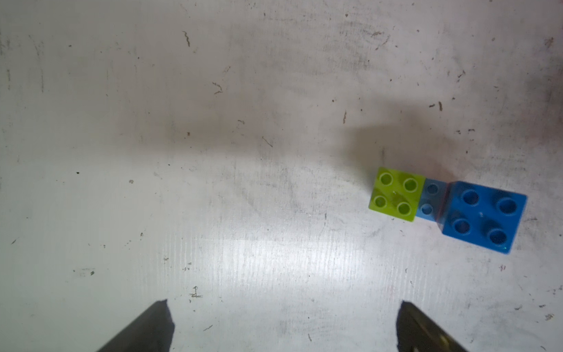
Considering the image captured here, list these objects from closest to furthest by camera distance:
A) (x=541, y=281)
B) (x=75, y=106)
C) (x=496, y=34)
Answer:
(x=75, y=106) < (x=496, y=34) < (x=541, y=281)

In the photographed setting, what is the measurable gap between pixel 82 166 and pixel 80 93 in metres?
0.06

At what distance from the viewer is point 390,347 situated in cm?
24.4

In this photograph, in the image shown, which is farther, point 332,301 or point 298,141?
point 332,301

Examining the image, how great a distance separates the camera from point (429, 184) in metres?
0.18

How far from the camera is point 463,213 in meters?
0.15

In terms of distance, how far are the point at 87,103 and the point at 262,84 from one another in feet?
0.47

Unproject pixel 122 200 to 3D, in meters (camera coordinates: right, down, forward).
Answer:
(-0.136, 0.020, 0.196)

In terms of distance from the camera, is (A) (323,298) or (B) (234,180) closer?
(B) (234,180)

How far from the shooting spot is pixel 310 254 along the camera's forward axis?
8.71 inches

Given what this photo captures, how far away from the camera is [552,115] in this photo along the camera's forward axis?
0.24 meters

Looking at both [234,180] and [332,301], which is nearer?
[234,180]

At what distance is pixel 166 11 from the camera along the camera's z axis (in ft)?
0.61

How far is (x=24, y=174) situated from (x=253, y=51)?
0.21 meters

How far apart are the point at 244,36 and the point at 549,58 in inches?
11.96

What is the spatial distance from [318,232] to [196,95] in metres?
0.16

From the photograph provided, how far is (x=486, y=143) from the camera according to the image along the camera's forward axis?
9.14 inches

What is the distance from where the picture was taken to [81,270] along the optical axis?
0.20 m

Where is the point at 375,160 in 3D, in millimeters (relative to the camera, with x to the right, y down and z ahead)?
(91, -14, 220)

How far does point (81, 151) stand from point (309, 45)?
20.8 centimetres

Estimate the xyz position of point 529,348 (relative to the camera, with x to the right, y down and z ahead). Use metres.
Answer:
(0.307, 0.200, 0.270)

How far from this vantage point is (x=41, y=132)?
185mm

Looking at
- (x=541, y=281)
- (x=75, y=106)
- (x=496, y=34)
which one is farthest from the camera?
(x=541, y=281)
